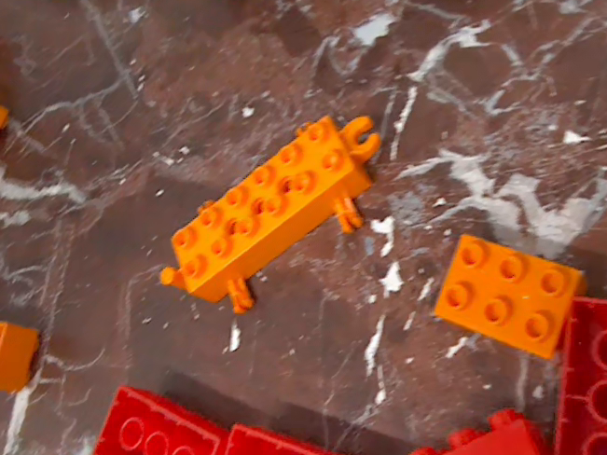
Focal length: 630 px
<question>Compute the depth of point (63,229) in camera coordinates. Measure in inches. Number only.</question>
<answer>15.5</answer>
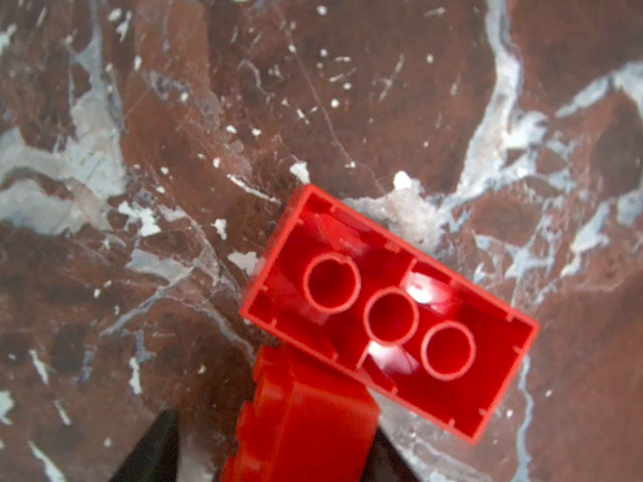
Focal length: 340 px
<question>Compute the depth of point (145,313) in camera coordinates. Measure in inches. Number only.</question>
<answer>3.6</answer>
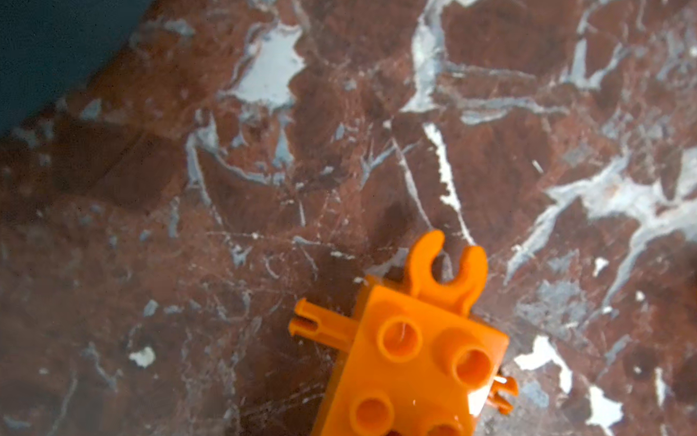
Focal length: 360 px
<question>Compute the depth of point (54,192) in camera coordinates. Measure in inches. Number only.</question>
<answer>3.6</answer>
